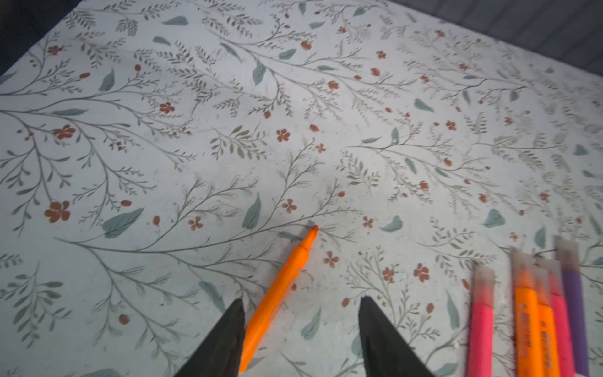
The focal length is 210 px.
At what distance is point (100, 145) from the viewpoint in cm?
20.2

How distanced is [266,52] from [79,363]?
0.334 metres

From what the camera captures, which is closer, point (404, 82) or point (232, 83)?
point (232, 83)

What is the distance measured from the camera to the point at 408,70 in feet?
1.053

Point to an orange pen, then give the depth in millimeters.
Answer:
[280,291], 170 millimeters

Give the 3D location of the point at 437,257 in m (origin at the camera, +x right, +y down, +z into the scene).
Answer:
(0.139, 0.066, 0.218)

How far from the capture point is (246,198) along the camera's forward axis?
20.7 centimetres

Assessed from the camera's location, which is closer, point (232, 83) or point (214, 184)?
point (214, 184)

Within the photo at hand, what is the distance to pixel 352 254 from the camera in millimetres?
205

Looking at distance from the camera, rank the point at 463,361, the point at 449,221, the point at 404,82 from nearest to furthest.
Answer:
the point at 463,361 < the point at 449,221 < the point at 404,82

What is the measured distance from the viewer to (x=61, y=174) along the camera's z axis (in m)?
0.187

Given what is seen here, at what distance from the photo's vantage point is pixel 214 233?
19.1 cm

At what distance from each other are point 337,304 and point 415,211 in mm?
126

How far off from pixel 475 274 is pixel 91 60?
1.533 ft

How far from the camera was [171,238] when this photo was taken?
0.602ft

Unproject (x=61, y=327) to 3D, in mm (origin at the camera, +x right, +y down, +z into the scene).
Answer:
(-172, 93, 151)

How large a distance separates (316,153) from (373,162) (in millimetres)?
69

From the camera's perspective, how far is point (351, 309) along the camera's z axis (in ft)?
0.611
